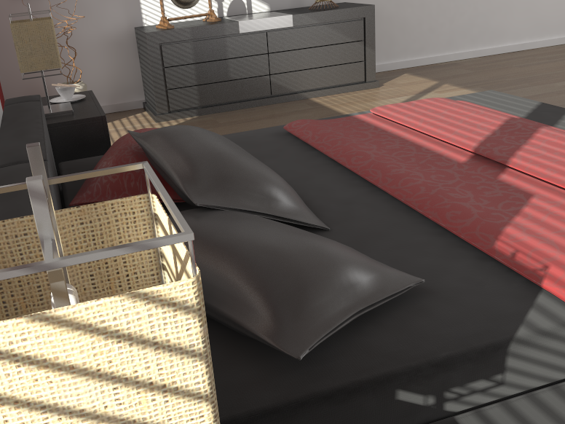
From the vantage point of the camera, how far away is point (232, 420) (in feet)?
3.56

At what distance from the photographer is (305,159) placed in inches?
94.9

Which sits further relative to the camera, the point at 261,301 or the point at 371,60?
the point at 371,60

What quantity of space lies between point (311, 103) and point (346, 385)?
3.70m

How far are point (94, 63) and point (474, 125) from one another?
126 inches

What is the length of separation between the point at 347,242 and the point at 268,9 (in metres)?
3.78

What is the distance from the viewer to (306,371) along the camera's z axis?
1196 millimetres

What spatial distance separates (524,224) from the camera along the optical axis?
5.45ft

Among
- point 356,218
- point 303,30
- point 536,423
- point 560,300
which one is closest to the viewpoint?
point 536,423

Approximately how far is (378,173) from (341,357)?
3.17 ft

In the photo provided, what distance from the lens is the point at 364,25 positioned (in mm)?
4834

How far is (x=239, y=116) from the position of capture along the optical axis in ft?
14.6

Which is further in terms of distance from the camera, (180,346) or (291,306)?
(291,306)

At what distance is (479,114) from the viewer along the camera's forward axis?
2.63 m

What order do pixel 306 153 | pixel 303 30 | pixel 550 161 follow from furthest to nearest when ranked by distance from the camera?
1. pixel 303 30
2. pixel 306 153
3. pixel 550 161

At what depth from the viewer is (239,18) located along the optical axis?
4.64 m

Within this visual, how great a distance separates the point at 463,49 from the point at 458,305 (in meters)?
4.90

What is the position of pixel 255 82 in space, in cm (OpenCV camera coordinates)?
(-19, -93, 466)

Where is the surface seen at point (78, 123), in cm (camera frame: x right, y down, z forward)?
(-90, -39, 282)

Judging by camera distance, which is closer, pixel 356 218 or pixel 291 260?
pixel 291 260

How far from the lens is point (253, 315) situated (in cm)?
123

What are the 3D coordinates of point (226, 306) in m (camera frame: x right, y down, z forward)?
(-0.11, 0.19, 1.28)

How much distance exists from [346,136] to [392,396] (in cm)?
147
